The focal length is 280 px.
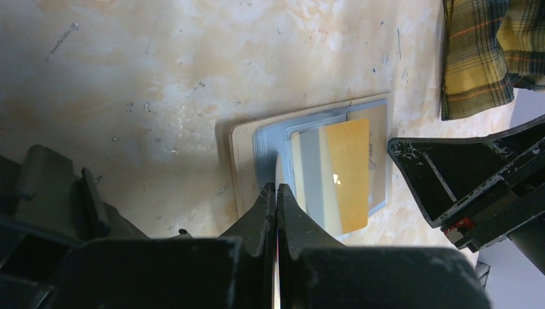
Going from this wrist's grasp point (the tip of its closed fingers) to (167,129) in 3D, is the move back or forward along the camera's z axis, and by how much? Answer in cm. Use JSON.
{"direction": "back", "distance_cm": 1.8}

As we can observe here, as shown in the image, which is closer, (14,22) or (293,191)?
(14,22)

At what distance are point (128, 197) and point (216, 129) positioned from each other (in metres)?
0.053

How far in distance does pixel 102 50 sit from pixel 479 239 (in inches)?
8.39

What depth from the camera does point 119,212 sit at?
126 millimetres

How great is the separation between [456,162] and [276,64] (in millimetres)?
136

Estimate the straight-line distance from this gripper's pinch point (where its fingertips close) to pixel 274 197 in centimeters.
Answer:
2.6

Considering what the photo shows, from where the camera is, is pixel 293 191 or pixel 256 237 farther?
pixel 293 191

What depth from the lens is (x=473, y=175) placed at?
176 millimetres

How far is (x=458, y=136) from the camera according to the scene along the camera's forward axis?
34.2 cm

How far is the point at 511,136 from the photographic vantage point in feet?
0.503

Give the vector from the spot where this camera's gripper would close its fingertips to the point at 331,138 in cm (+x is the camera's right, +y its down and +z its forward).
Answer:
(3.8, -3.0, 4.4)

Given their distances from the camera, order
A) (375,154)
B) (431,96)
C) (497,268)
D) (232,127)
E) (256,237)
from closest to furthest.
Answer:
(256,237) < (232,127) < (375,154) < (431,96) < (497,268)

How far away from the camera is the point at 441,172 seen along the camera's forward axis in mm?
192

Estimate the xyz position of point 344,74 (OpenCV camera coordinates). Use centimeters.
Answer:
(4.8, -5.7, 19.7)

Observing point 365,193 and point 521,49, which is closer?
point 365,193

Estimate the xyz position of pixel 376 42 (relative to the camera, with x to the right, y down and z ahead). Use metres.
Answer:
(0.076, -0.086, 0.211)

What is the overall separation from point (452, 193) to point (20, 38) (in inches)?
8.96

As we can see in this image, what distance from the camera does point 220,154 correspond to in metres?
0.151

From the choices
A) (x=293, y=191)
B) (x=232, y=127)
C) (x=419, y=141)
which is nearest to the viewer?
(x=232, y=127)

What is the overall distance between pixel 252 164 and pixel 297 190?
1.57 inches

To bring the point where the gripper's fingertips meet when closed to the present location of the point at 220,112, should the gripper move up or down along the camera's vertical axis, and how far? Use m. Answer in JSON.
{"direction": "up", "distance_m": 0.041}

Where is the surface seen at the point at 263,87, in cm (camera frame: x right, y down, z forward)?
(-0.8, -3.8, 15.9)

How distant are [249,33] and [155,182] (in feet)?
0.296

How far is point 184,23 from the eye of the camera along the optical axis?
12.6cm

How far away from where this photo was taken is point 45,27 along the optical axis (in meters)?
0.099

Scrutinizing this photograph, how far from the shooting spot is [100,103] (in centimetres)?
11.3
